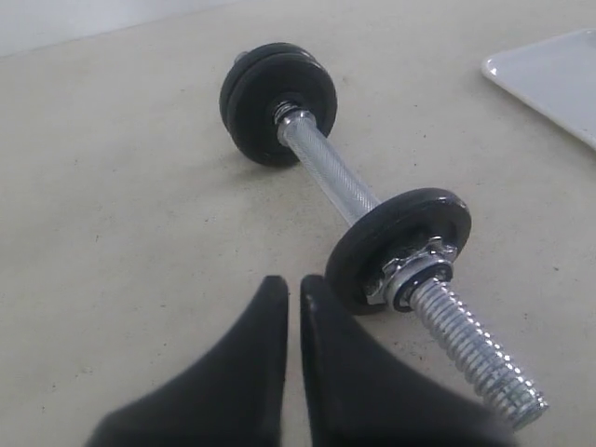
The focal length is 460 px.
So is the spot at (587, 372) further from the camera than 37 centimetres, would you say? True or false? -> false
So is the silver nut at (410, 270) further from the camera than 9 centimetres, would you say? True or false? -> true
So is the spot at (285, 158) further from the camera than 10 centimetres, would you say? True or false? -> true
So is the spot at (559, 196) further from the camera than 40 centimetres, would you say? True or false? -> false
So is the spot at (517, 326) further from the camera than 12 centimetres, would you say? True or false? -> true
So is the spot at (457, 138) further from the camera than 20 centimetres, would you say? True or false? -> true
